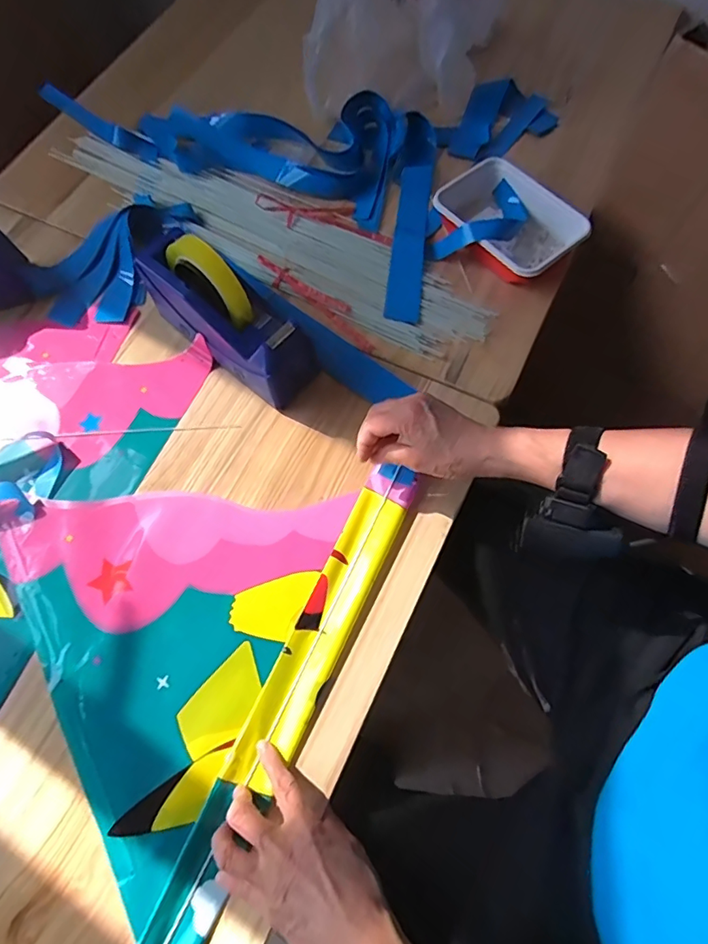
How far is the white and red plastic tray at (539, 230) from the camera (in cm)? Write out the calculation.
Opposite edges: (463, 173), (558, 260)
True size: about 15.8 cm
Size in pixels = sqrt((558 - 463)^2 + (260 - 173)^2) = 129 px
Focal length: about 510 px
Depth = focal length * true size / size in pixels = 510 * 15.8 / 129 = 62.5 cm
